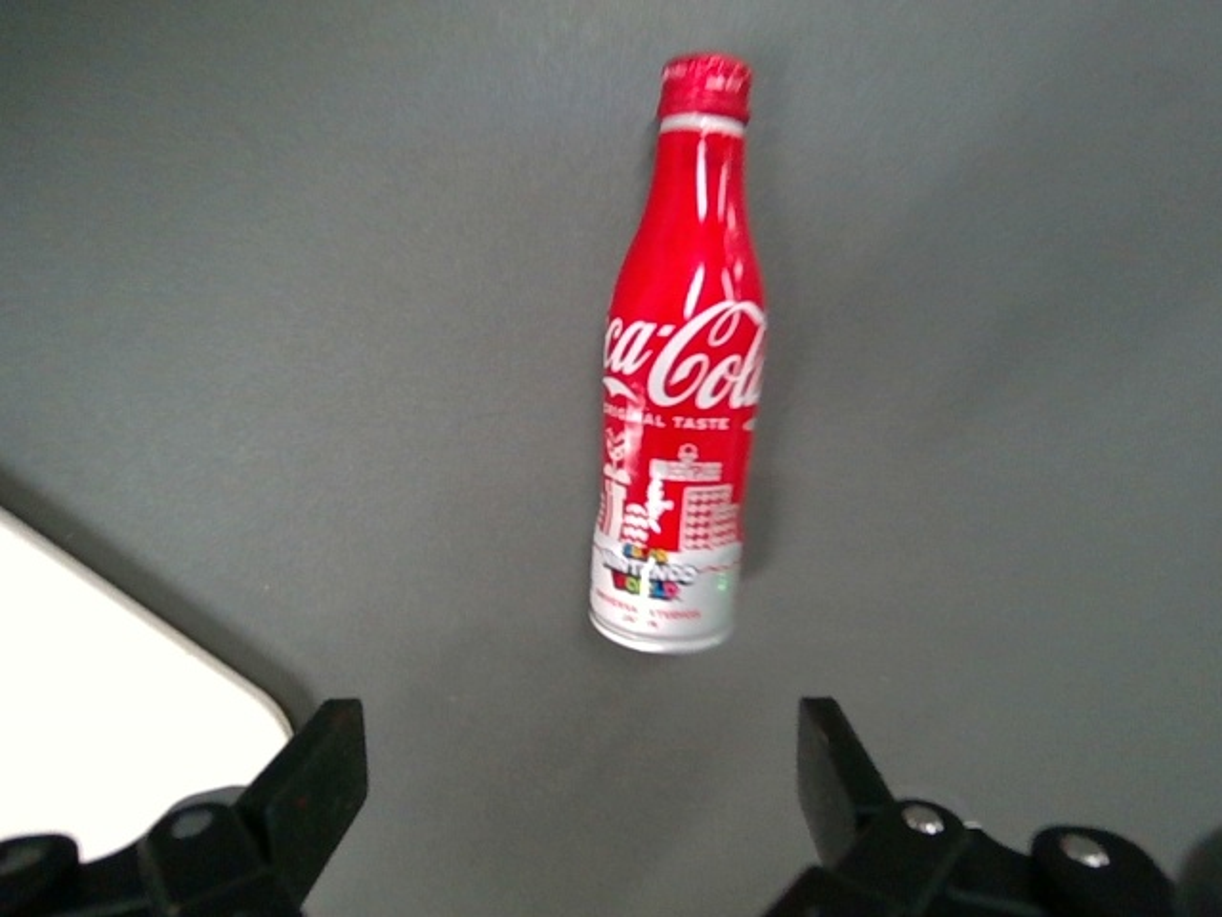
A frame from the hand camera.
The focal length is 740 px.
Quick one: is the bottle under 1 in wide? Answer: no
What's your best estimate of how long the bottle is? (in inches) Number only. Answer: 7.1
